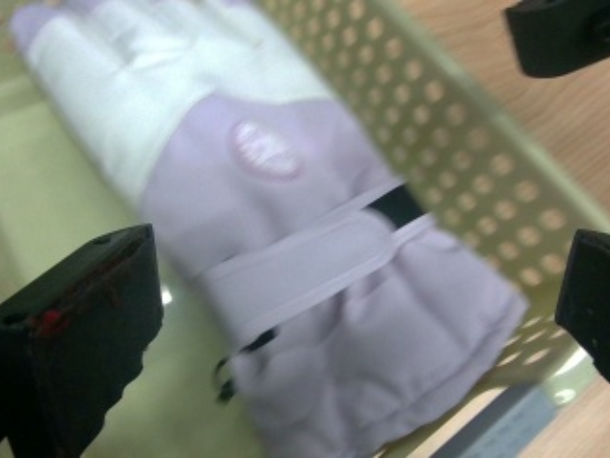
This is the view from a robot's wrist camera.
[request] Is the glove at (x=298, y=191) more remote from the camera than the spot at (x=559, y=63)?
[reply] yes
[request] Which is farther out, the spot at (x=275, y=229) or the spot at (x=418, y=159)?
[reply] spot at (x=418, y=159)
[request] The spot at (x=42, y=77) farther than the spot at (x=466, y=365) by (cm)? Leave out the unit.
[reply] 3.2
[request] the depth at the spot at (x=338, y=361) (cm)? Leave out the unit.
[reply] 14.1
